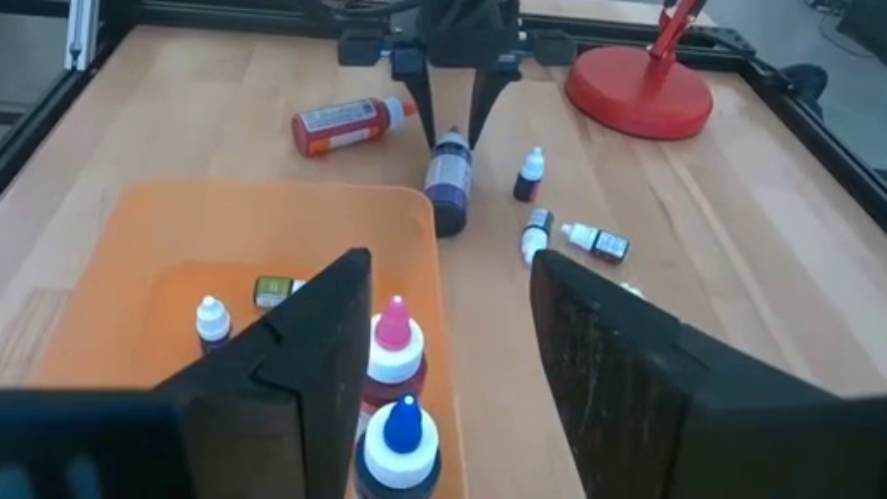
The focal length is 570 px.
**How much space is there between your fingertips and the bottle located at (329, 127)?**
14.6 inches

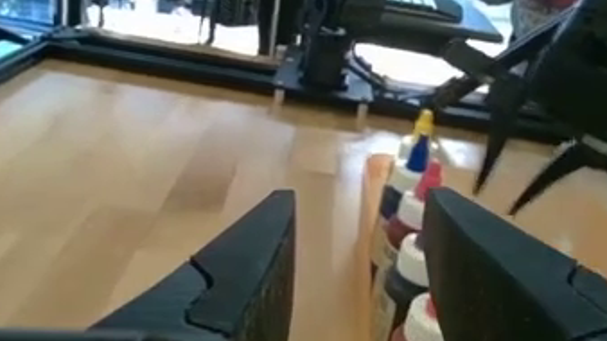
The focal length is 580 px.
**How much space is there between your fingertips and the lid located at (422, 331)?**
6.4 inches

